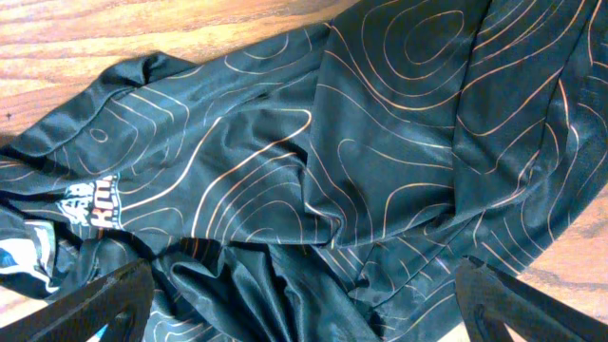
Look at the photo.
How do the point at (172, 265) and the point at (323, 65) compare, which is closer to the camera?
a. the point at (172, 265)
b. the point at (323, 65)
b.
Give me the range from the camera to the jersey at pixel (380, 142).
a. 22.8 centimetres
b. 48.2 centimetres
a.
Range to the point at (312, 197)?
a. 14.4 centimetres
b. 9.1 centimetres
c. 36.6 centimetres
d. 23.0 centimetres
d.
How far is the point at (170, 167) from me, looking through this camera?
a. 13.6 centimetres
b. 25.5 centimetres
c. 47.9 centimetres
b.
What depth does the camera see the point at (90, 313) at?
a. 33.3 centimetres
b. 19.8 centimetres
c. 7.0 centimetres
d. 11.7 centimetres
c.
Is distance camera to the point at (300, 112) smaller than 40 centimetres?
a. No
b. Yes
b.
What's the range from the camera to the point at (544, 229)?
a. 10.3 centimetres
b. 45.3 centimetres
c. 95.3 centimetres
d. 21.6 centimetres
d.
